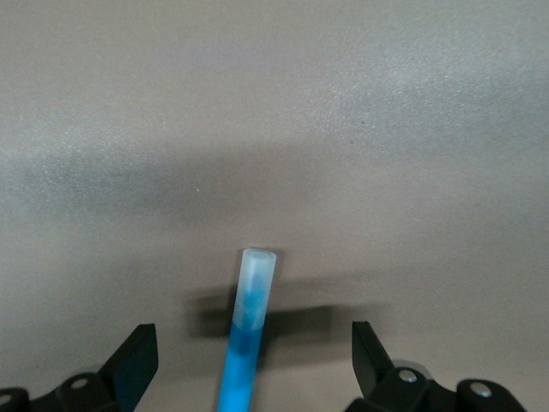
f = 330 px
How far is the point at (93, 312) from where the picture was taken, in cm? Number only. -> 16.4
how far away is the slim bright blue felt-tip marker at (246, 336) from the camera in this shot
In cm, please. Number only. -> 15.0
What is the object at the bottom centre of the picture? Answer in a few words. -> A slim blue marker-like stick
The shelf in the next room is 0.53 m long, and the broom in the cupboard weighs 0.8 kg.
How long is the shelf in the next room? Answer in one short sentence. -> The shelf is 0.53 m long.
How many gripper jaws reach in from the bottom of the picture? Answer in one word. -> Two
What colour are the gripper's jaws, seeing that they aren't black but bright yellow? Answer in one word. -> Black
